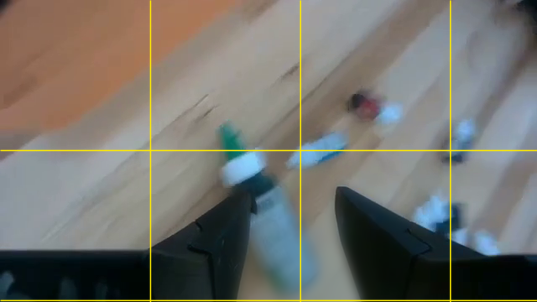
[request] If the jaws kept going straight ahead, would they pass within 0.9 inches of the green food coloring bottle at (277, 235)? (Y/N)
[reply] N
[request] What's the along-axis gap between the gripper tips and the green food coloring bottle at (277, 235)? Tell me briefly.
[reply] Still 1.9 inches.
